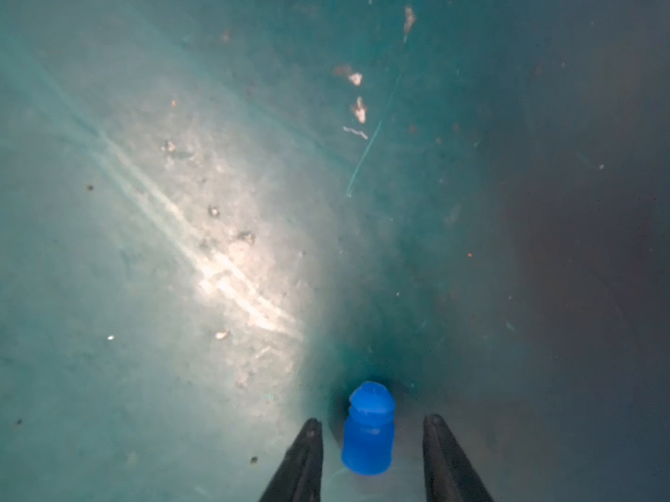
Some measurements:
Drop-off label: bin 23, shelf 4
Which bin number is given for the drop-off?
The drop-off is bin 23.
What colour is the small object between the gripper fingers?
Bright blue
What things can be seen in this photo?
A small plastic piece and two dark gripper fingers over a scuffed surface with bits of debris.
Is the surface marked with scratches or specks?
Yes, it has scratches and specks on it.
